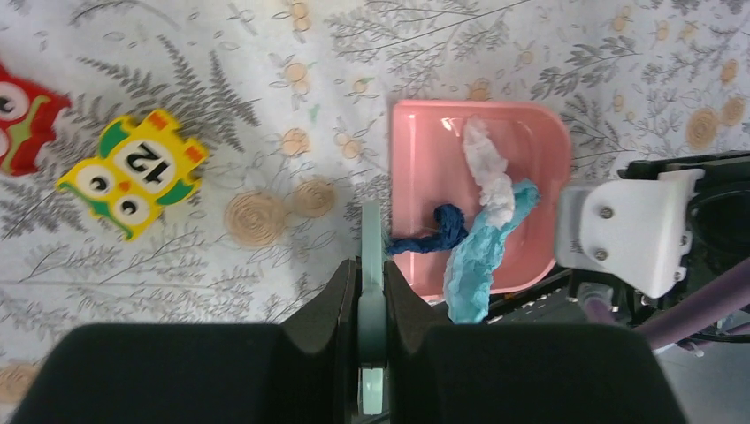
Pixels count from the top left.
Is the pink dustpan to the gripper's left or to its right? -> right
Tell me the distance from the viewpoint to the pink dustpan. Use cm. -> 28.4
